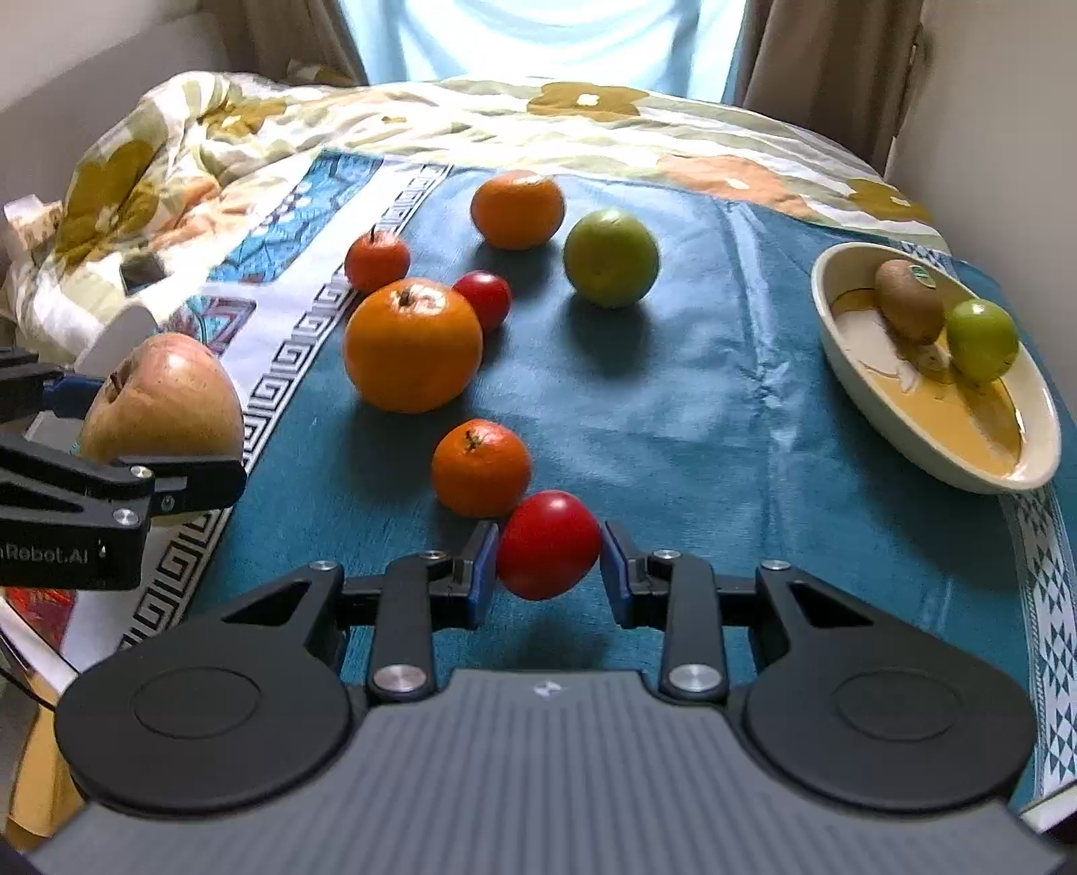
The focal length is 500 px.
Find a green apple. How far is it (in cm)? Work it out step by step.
Pixel: (611, 256)
Edges: (576, 224), (645, 293)
Apparent size = √((645 − 576)² + (293 − 224)²) = 98 px
True size ≈ 5.1 cm
Depth = focal length × true size ÷ apparent size = 500 × 5.1 ÷ 98 = 26.0 cm
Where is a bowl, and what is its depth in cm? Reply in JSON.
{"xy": [843, 268], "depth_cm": 27.7}
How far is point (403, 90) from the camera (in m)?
1.026
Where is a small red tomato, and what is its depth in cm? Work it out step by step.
Pixel: (551, 542)
Edges: (516, 594), (578, 500)
Apparent size = √((578 − 516)² + (594 − 500)²) = 113 px
True size ≈ 3.1 cm
Depth = focal length × true size ÷ apparent size = 500 × 3.1 ÷ 113 = 13.7 cm
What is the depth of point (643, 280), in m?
0.250
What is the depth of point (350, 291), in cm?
27.7
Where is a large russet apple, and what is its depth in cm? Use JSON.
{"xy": [169, 399], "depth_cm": 12.5}
